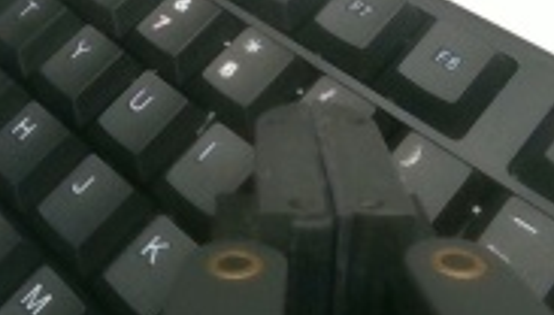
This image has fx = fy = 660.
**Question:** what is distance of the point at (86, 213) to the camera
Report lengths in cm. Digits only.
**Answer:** 11.4

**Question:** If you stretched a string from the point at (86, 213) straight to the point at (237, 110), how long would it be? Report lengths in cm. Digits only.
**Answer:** 3.2

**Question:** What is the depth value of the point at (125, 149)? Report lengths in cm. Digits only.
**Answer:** 11.9

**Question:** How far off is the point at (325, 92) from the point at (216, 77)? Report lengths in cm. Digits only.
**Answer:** 2.0

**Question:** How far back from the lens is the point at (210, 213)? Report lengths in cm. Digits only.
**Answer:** 11.0

